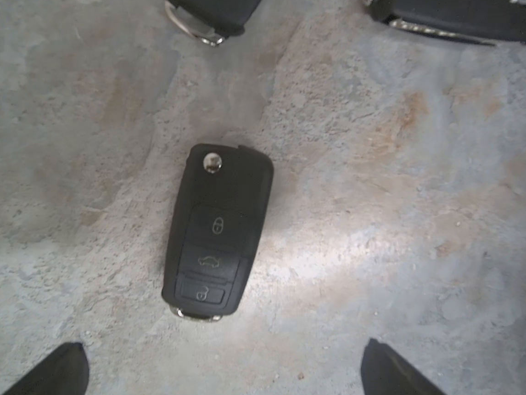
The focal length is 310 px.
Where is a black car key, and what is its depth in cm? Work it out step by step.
Position in the image: (221, 205)
Edge pixels: (193, 318), (235, 148)
Apparent size = √((235 - 193)² + (318 - 148)²) = 175 px
Real size ≈ 6.5 cm
Distance = focal length × real size / apparent size = 310 × 6.5 / 175 = 11.5 cm
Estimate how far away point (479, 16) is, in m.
0.098
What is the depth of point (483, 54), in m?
0.115
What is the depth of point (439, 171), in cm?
12.7
